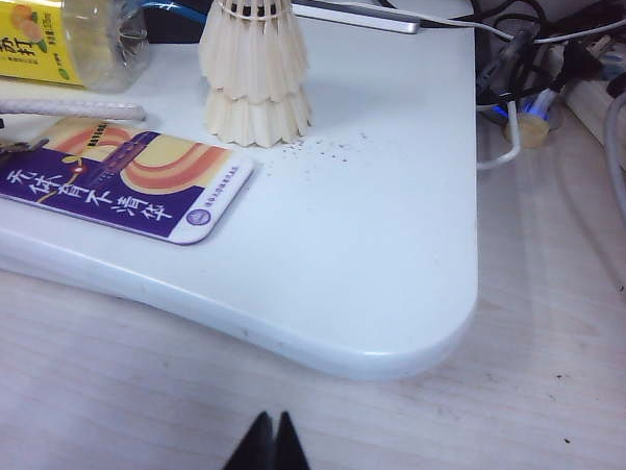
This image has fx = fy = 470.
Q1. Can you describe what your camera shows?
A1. A white board-like surface with stacked shuttlecocks, a purple card with Chinese writing and a yellow-labelled bottle sits on a pale wood-grain surface, with tangled cables at the right.

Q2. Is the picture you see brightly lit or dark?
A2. Brightly lit

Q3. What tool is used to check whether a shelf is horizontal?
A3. A spirit level

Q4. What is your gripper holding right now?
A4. Nothing

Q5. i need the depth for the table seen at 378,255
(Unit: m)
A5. 0.204 m

